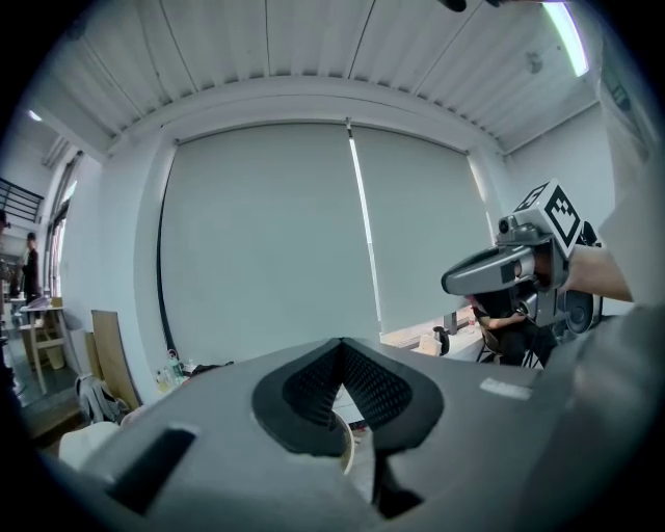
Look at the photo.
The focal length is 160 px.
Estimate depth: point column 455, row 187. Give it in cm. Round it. 144
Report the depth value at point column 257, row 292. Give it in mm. 1019
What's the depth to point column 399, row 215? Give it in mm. 1249
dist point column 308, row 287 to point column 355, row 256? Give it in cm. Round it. 41
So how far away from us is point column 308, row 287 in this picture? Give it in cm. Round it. 107
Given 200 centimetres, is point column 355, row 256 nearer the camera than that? Yes.
